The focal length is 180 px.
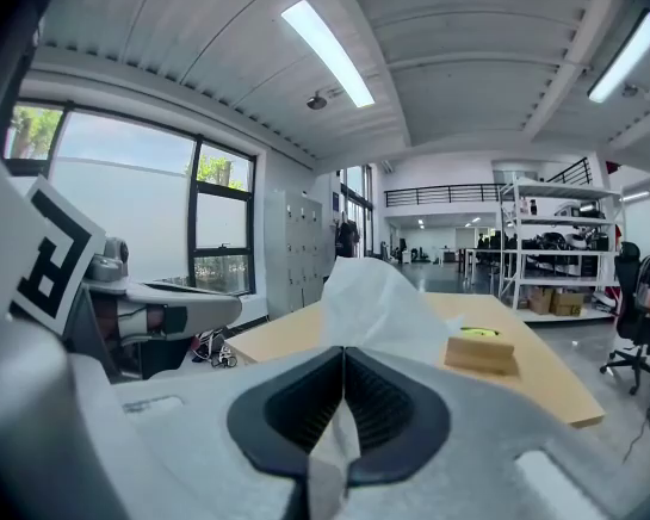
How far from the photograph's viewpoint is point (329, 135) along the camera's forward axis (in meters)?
2.474

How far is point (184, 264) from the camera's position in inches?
74.24

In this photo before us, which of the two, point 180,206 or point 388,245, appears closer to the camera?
point 180,206

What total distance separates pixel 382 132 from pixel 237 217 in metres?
2.504

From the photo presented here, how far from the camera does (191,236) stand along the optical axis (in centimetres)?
192.0

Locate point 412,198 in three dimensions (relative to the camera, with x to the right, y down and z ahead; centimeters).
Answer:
(227.4, -163.1, 428.1)

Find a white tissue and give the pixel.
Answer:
[372,303]

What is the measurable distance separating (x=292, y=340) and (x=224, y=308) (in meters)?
0.467

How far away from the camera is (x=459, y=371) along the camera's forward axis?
31.5 centimetres

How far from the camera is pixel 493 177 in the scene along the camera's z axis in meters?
3.096

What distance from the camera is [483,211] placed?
339.4 cm

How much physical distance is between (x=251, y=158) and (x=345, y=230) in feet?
6.795

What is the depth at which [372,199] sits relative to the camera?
15.842 ft

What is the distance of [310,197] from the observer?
10.963 ft

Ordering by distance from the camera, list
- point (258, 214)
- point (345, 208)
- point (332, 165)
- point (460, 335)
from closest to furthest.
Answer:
point (460, 335), point (258, 214), point (332, 165), point (345, 208)

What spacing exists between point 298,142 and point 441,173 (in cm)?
359.6

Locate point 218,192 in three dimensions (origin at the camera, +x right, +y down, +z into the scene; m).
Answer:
(-1.416, -0.875, 2.166)

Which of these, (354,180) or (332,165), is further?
(354,180)
